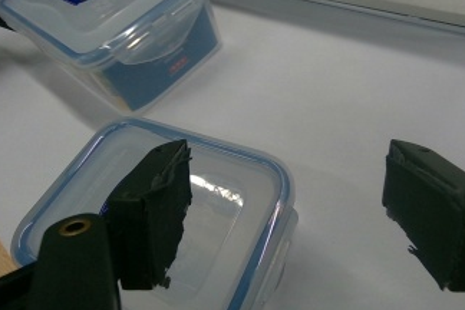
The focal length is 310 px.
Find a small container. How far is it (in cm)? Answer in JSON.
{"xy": [121, 23], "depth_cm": 22.1}
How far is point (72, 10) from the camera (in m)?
0.249
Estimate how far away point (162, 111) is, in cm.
26.0
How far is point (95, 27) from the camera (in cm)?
22.7
